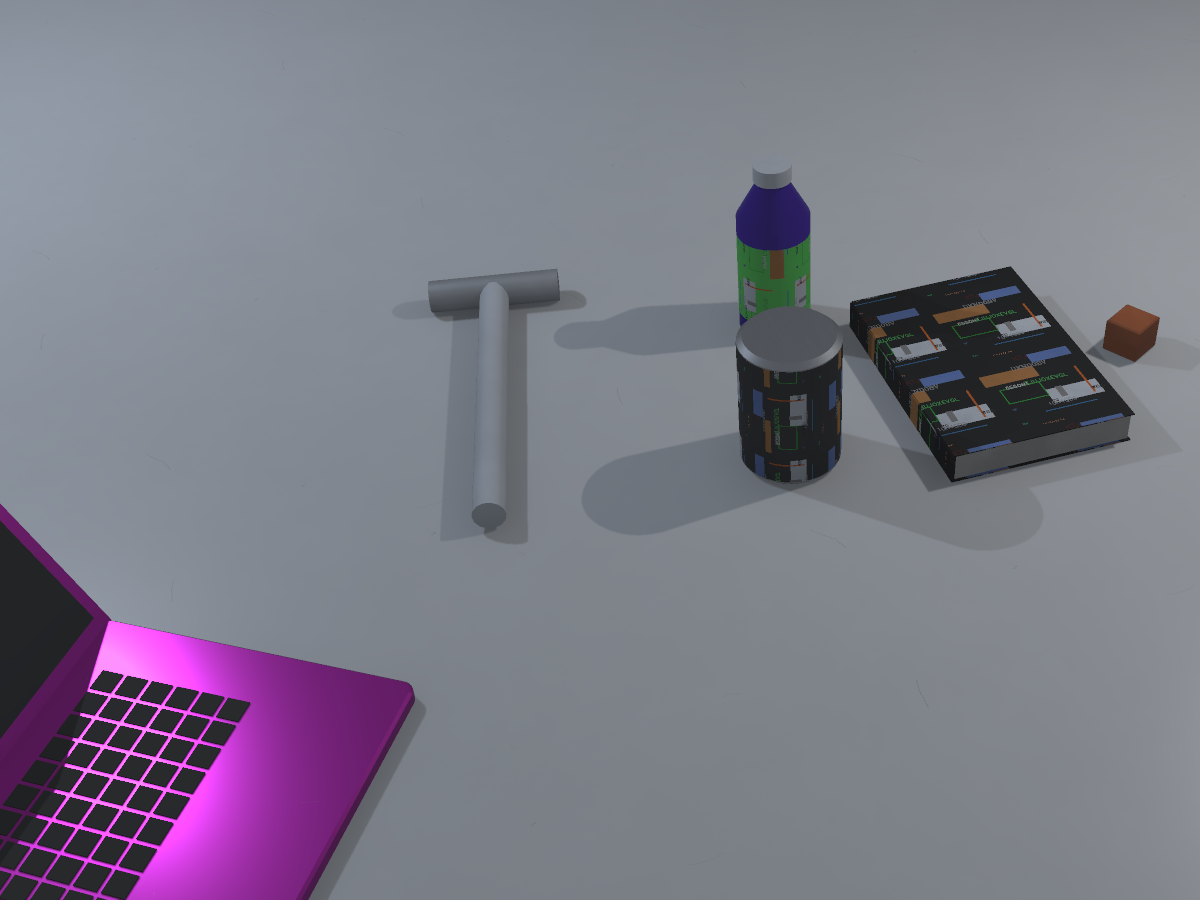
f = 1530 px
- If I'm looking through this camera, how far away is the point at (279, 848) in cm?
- About 88.7 centimeters.
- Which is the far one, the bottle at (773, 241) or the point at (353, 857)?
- That's the bottle at (773, 241).
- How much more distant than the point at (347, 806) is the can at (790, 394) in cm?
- by 13.9 centimeters
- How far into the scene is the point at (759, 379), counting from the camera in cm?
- Somewhere near 104.7 centimeters.
